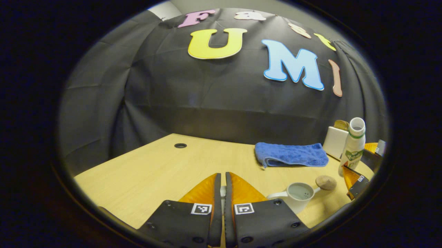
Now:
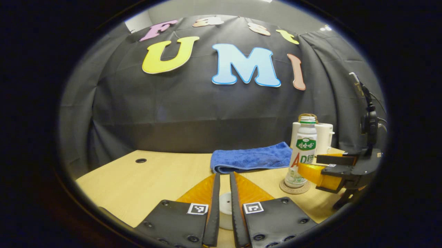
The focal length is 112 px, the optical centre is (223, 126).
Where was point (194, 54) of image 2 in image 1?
[243, 46]
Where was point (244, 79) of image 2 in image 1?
[293, 78]
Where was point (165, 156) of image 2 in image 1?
[206, 142]
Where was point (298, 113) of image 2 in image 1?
[334, 118]
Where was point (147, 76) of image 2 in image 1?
[194, 61]
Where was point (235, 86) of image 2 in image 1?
[284, 83]
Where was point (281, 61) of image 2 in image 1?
[324, 66]
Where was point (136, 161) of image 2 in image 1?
[175, 145]
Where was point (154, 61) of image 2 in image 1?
[201, 47]
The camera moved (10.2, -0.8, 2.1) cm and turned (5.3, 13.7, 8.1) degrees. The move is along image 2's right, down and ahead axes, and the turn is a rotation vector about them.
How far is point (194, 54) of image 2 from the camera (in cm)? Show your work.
Same point in image 1: (243, 46)
Lens distortion: too large to triangulate
Depth by eye: about 51.4 cm
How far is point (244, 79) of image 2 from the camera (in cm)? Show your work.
Same point in image 1: (293, 78)
Lens distortion: too large to triangulate
Depth by eye: about 55.0 cm
